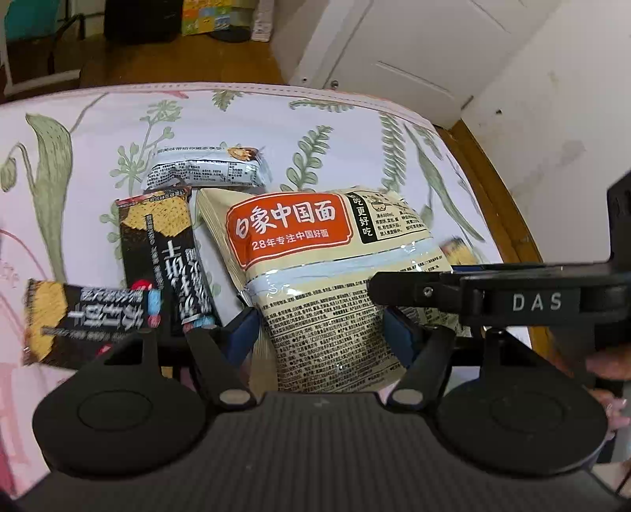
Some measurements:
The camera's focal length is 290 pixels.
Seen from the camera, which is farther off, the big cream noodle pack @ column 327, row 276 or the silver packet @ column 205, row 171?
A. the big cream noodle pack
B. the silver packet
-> B.
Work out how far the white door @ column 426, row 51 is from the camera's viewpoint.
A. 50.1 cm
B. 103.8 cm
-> B.
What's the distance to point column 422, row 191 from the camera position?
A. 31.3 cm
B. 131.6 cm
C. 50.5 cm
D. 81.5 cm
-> A.
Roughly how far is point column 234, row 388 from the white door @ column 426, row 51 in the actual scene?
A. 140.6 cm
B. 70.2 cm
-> A.
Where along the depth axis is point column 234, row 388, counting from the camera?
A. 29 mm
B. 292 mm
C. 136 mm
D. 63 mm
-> D.
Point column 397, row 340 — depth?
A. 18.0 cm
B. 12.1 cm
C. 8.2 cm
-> B.
